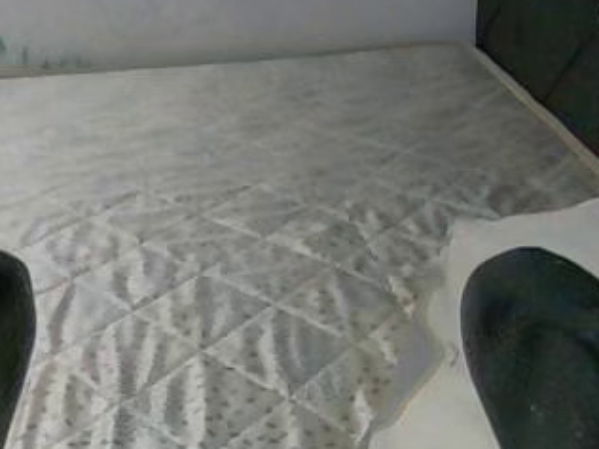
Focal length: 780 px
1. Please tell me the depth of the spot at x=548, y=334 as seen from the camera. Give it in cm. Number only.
8.4
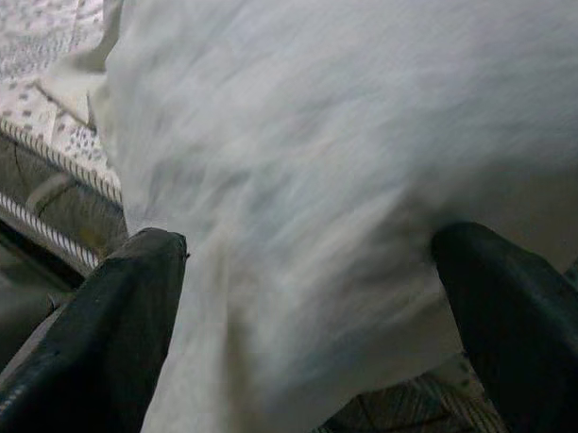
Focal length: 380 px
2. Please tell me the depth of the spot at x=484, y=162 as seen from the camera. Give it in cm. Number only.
8.5
